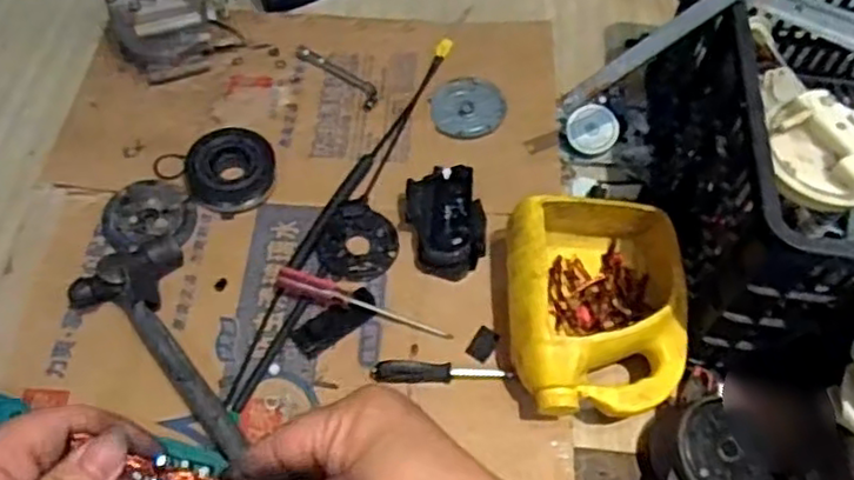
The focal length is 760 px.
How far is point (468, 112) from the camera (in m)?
1.015
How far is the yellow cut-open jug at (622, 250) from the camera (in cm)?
80.1
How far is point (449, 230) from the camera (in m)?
0.850
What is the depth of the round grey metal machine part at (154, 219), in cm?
89.9
